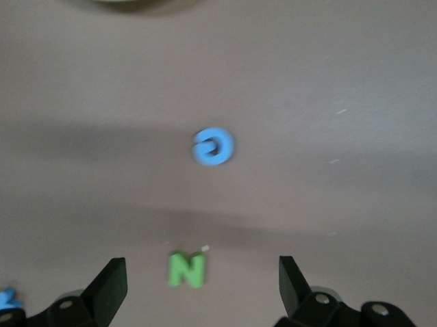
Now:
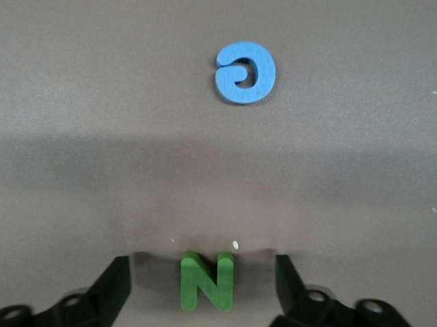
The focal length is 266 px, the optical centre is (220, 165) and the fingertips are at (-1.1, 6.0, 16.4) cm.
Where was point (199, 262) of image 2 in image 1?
[182, 257]
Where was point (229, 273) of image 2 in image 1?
[202, 265]
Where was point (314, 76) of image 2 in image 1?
[258, 148]
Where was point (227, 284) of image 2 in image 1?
[199, 271]
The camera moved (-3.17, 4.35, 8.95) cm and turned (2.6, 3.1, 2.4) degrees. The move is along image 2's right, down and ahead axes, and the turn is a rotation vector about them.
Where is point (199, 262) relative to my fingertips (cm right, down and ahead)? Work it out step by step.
Match in image 1: (182, 257)
Lens distortion: small
With the camera's turn undone = (182, 257) rotated by (-2.6, -3.1, -2.4) degrees = (171, 274)
Shift in x = 171 - 199 = -28 px
Pixels from centre = 171 - 220 = -49 px
Depth = (focal length * move right - pixels from centre * move ahead) / shift = (266 * (-3.17) - (-49) * 8.95) / (-28) = (-843.22 - (-438.55)) / (-28) = -404.67 / (-28) = 14.5 cm
Right of the camera = (x - centre x) * depth / focal length = (199 - 220) * 14.5 / 266 = -1.1 cm
Down from the camera = (y - centre y) * depth / focal length = (262 - 165) * 14.5 / 266 = 5.3 cm
Offset = (right, down, depth) - fingertips = (-1.1, 5.3, 14.5) - (-1.1, 6.0, 16.4) = (0.0, -0.7, -1.9) cm
If I closed now, would that point be between the fingertips? yes
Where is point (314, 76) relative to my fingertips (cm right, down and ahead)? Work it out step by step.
Match in image 1: (258, 148)
Lens distortion: small
With the camera's turn undone = (258, 148) rotated by (-2.6, -3.1, -2.4) degrees = (243, 159)
Shift in y = 159 - 76 = 83 px
Pixels from centre = 159 - 165 = -6 px
Depth = (focal length * move down - pixels from centre * move ahead) / shift = (266 * 4.35 - (-6) * 8.95) / 83 = (1157.1 - (-53.7)) / 83 = 1210.8 / 83 = 14.6 cm
Right of the camera = (x - centre x) * depth / focal length = (314 - 220) * 14.6 / 266 = 5.2 cm
Down from the camera = (y - centre y) * depth / focal length = (76 - 165) * 14.6 / 266 = -4.9 cm
Offset = (right, down, depth) - fingertips = (5.2, -4.9, 14.6) - (-1.1, 6.0, 16.4) = (6.3, -10.9, -1.8) cm
If I closed now, would that point be between the fingertips? no
